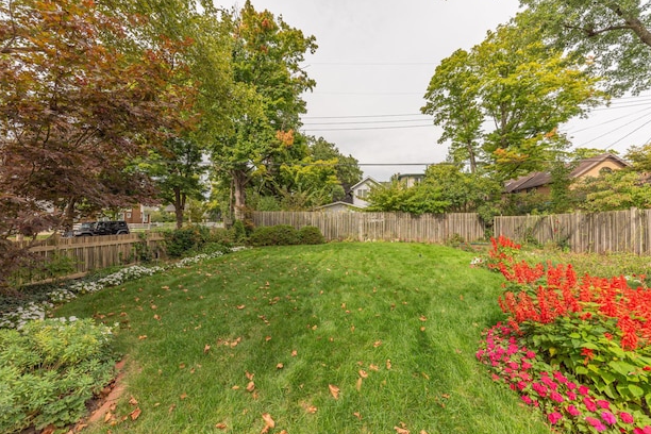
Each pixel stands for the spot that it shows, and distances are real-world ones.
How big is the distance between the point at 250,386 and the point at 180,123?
12.7 feet

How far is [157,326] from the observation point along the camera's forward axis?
3.51 m

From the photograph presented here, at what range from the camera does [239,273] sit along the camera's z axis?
20.1 feet

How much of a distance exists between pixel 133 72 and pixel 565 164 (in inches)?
668

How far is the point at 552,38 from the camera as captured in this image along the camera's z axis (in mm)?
8236

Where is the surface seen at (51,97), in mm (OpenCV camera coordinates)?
(-3380, -1476, 3015)

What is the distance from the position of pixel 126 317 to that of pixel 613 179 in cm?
1471

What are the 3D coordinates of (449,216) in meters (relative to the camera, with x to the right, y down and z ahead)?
(6.19, -0.03, 12.59)

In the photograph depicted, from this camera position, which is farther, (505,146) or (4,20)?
(505,146)

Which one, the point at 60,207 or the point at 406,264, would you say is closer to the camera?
the point at 60,207

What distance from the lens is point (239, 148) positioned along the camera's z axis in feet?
45.0

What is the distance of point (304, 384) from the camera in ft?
7.84

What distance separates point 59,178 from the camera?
11.0 ft

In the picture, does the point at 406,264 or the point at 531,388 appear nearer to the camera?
the point at 531,388

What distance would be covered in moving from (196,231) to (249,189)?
7.68 m

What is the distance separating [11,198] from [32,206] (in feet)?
2.34

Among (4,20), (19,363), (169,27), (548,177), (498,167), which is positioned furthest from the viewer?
(548,177)

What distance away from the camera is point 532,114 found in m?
13.7

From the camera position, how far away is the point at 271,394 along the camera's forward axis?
227 centimetres

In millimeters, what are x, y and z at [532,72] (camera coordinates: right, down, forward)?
(10621, -7416, 12904)

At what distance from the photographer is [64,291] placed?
473cm

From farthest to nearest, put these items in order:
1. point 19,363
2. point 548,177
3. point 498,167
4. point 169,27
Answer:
point 548,177, point 498,167, point 169,27, point 19,363

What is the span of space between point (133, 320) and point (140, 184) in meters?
2.47
